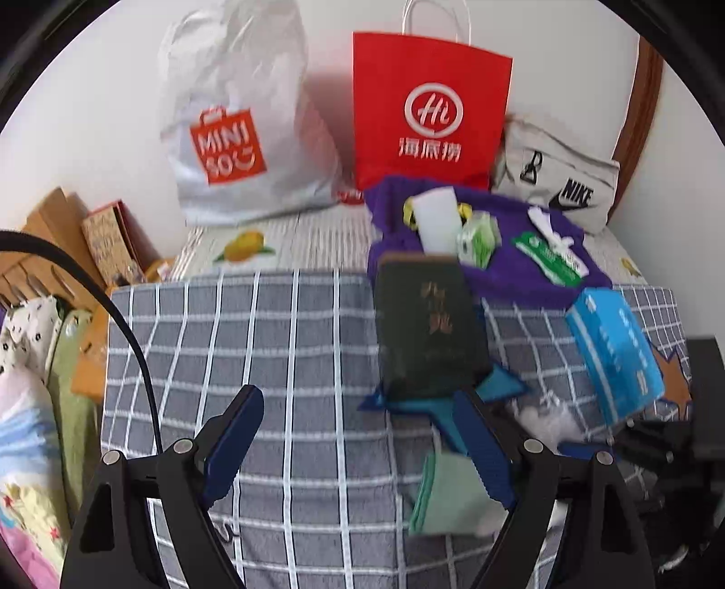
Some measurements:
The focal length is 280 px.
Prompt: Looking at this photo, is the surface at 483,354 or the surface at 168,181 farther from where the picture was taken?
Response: surface at 168,181

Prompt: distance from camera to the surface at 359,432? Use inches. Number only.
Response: 8.3

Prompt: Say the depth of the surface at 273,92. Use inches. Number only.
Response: 8.8

